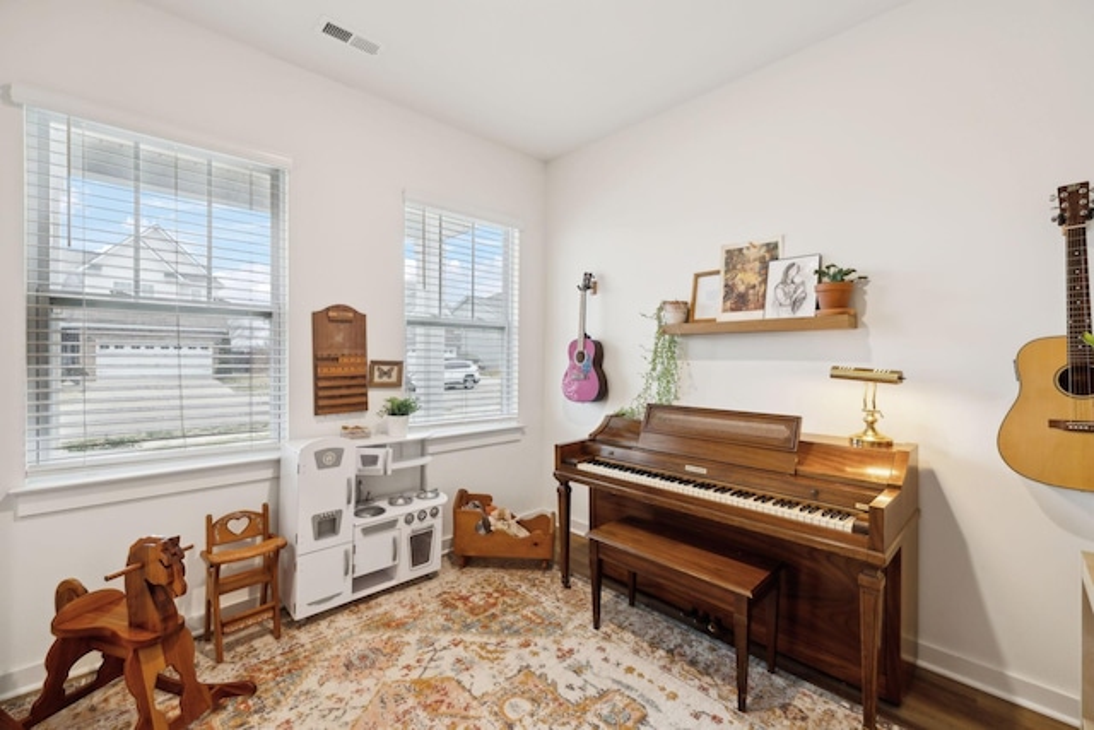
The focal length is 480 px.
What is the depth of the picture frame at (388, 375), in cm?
289.3
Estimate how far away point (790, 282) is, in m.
2.37
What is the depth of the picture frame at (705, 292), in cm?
273.6
